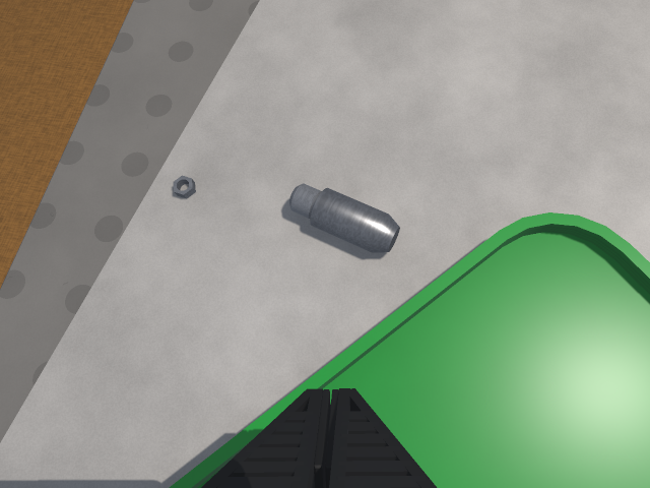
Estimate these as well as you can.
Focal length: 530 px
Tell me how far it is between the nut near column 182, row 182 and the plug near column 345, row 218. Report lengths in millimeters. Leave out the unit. 91
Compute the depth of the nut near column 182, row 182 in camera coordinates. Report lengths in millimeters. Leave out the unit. 274
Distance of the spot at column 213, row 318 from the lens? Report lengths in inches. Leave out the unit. 10
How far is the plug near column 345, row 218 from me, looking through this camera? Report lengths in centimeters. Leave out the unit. 24
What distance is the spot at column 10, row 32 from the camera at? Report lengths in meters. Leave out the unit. 1.31
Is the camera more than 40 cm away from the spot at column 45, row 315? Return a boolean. False
